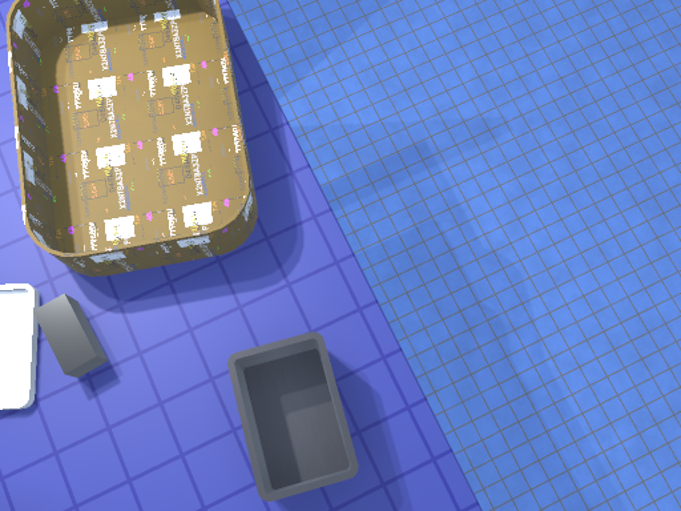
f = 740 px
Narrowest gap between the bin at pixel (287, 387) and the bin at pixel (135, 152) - 10.6 cm
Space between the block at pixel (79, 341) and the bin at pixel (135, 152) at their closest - 2.5 cm
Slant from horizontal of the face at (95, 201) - 0°
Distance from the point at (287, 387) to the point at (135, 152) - 27.8 cm
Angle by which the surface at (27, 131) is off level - 90°
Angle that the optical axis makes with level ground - 75°
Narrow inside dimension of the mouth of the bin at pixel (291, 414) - 7.1 cm
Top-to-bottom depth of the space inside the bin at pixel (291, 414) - 6.8 cm
